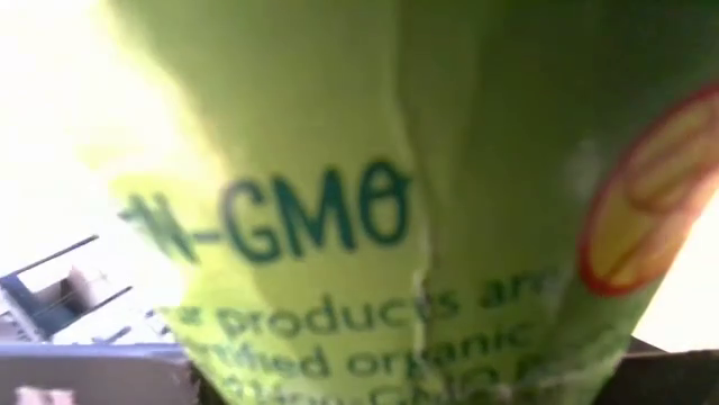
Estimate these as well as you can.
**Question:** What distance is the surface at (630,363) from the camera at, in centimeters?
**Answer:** 4.7

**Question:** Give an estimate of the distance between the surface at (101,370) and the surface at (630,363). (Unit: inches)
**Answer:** 2.4

